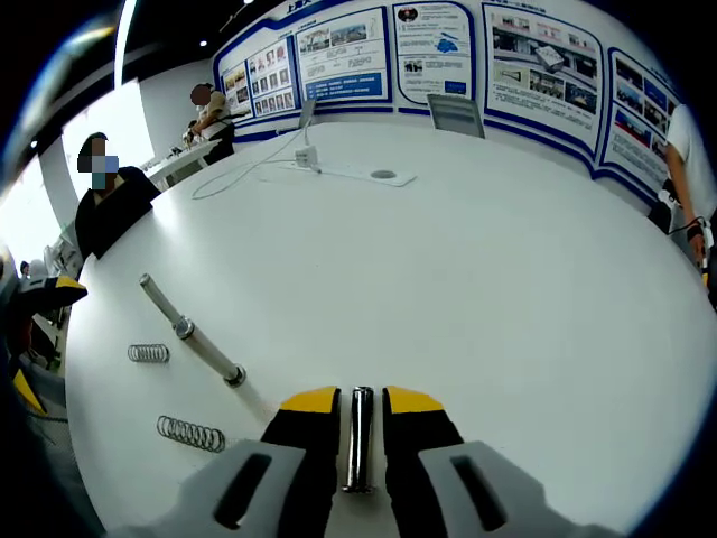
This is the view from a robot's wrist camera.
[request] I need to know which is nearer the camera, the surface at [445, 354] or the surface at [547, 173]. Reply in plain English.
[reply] Checking the surface at [445, 354] against the surface at [547, 173], the one with less depth is the surface at [445, 354].
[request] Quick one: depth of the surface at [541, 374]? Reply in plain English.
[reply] The distance between the lens and the surface at [541, 374] is 11.3 centimeters.
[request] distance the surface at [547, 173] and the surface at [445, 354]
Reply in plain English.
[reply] The straight-line distance between the surface at [547, 173] and the surface at [445, 354] is 61.7 centimeters.
